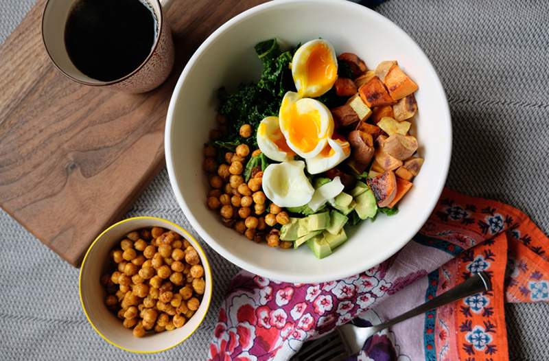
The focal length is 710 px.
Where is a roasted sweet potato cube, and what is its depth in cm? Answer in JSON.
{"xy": [375, 93], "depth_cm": 58.6}
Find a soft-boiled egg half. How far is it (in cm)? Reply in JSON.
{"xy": [305, 124], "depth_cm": 58.8}
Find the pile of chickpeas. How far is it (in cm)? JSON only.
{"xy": [243, 194], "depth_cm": 62.3}
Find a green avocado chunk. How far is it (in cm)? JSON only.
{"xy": [366, 204], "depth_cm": 59.2}
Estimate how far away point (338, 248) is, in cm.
60.6
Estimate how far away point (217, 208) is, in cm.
62.9
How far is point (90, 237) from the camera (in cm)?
65.9
